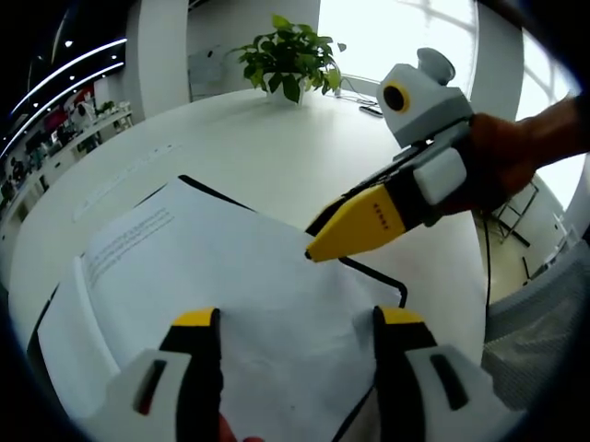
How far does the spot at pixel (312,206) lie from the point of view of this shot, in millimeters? The spot at pixel (312,206) sits about 215mm away.
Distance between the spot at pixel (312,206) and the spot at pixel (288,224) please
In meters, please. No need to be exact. 0.04m or so.
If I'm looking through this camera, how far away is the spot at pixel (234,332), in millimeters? The depth is 107mm.
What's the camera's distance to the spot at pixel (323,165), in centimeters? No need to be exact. Around 29cm.
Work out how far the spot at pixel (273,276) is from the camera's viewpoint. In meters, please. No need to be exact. It's 0.14m away.
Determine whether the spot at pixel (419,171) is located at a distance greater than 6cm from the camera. yes
